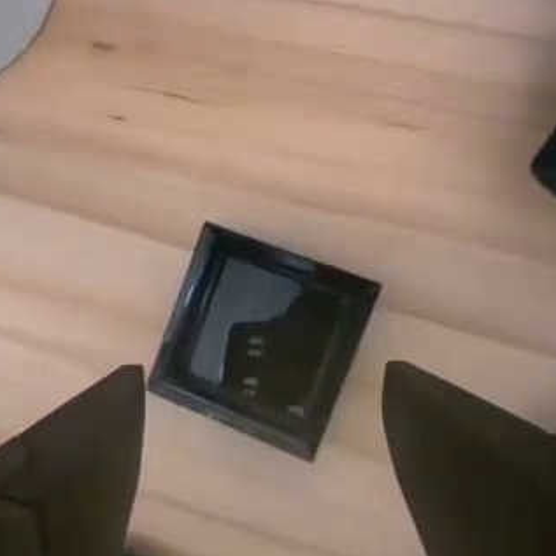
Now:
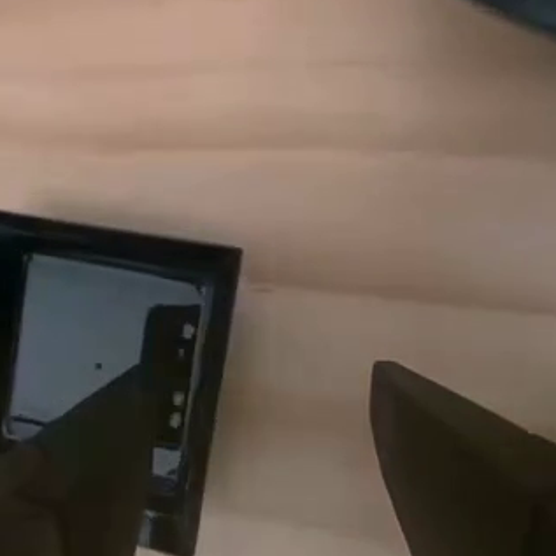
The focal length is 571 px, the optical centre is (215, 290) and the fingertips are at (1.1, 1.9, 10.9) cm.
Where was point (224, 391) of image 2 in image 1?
[353, 369]
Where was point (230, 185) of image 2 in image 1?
[379, 243]
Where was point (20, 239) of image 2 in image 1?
[227, 247]
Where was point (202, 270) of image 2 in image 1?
[348, 291]
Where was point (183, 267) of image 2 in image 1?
[336, 287]
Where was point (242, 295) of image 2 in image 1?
[375, 313]
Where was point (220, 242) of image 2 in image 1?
[370, 278]
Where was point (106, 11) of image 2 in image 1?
[313, 119]
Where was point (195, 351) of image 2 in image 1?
[330, 340]
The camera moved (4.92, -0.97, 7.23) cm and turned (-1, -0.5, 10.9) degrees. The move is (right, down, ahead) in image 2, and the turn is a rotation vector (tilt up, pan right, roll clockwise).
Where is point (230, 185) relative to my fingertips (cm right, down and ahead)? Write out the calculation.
Match in image 1: (379, 243)
Lens distortion: small
Without the rotation = (379, 243) rotated by (1, 0.5, -10.9) degrees = (372, 202)
Shift in x = 372 − 230 = 142 px
Pixels from centre = 372 − 215 = 157 px
Depth = (focal length × move right − pixels from centre × move ahead) / shift = (571 × 4.92 − 157 × 7.23) / 142 = (2809.32 − 1135.11) / 142 = 1674.21 / 142 = 11.8 cm
Right of the camera = (x − centre x) × depth / focal length = (230 − 215) × 11.8 / 571 = 0.3 cm
Down from the camera = (y − centre y) × depth / focal length = (185 − 290) × 11.8 / 571 = -2.2 cm
From the fingertips = (right, down, depth) − fingertips = (0.3, -2.2, 11.8) − (1.1, 1.9, 10.9) = (-0.8, -4.1, 0.9) cm
Between the fingers? no
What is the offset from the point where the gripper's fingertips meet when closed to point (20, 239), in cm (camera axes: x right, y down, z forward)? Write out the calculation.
Match in image 1: (227, 247)
Lens distortion: small
Without the rotation = (227, 247) rotated by (1, 0.5, -10.9) degrees = (223, 235)
Shift in x = 223 − 20 = 203 px
Pixels from centre = 223 − 215 = 8 px
Depth = (focal length × move right − pixels from centre × move ahead) / shift = (571 × 4.92 − 8 × 7.23) / 203 = (2809.32 − 57.84) / 203 = 2751.48 / 203 = 13.6 cm
Right of the camera = (x − centre x) × depth / focal length = (20 − 215) × 13.6 / 571 = -4.6 cm
Down from the camera = (y − centre y) × depth / focal length = (239 − 290) × 13.6 / 571 = -1.2 cm
From the fingertips = (right, down, depth) − fingertips = (-4.6, -1.2, 13.6) − (1.1, 1.9, 10.9) = (-5.7, -3.1, 2.7) cm
Between the fingers? no
